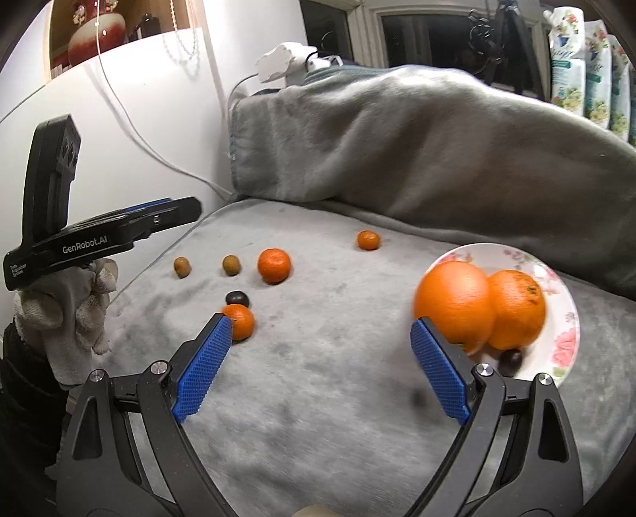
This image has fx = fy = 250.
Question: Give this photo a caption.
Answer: A gripper reaches over a grey blanket scattered with small fruits beside a floral plate of oranges.

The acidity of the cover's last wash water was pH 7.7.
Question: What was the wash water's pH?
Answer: pH 7.7

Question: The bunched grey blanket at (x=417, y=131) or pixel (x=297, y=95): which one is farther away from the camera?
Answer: pixel (x=297, y=95)

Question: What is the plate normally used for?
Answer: Holding or serving food

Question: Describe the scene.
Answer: A soft grey cover is spread out with several small round orange, brownish and dark fruits on it, and a floral plate on the right holds more fruit. Black gripper jaws with blue pads reach in from the bottom, and a gloved hand with another black device is at the left. Behind are white walls, a window and some patterned packages.

